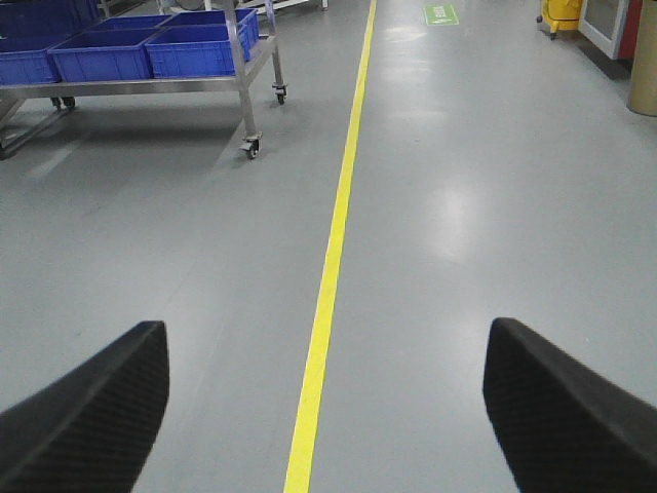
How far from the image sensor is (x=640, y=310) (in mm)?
1510

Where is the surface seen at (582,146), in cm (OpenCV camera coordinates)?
(117.9, -38.7, 238.1)

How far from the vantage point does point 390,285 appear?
66.39 inches

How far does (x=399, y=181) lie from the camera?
2.241m

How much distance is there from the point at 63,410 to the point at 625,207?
7.239ft

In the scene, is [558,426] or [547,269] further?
[547,269]

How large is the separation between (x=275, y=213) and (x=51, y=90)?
1.301 meters

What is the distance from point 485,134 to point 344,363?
1.599 metres

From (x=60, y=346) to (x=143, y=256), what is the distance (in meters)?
0.455

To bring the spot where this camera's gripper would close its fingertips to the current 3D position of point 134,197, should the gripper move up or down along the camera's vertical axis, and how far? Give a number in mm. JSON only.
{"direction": "up", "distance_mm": 174}

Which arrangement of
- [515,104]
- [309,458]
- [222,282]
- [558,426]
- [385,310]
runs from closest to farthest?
[558,426] < [309,458] < [385,310] < [222,282] < [515,104]

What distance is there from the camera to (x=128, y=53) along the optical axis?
234.1 cm

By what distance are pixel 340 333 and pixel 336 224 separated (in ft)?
1.909

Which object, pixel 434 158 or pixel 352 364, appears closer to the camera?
pixel 352 364

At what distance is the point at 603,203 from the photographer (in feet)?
6.487

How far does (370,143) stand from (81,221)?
1.386 m

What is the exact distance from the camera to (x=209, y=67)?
7.780ft

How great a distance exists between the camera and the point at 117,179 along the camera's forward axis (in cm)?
247.5

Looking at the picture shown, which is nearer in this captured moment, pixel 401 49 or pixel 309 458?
pixel 309 458

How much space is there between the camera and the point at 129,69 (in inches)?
93.88

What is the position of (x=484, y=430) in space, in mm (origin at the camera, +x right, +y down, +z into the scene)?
(372, 485, 1229)

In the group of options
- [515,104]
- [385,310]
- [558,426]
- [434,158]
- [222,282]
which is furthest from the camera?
[515,104]

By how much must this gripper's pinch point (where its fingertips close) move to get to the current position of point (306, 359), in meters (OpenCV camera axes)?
(-0.065, 0.343, 1.329)

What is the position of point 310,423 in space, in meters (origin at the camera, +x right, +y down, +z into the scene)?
(-0.047, 0.490, 1.281)

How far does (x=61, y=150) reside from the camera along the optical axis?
2.813 m

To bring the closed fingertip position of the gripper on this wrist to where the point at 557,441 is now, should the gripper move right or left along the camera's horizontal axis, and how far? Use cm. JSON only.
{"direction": "right", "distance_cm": 3.9}

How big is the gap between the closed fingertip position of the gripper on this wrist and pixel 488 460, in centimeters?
121.5
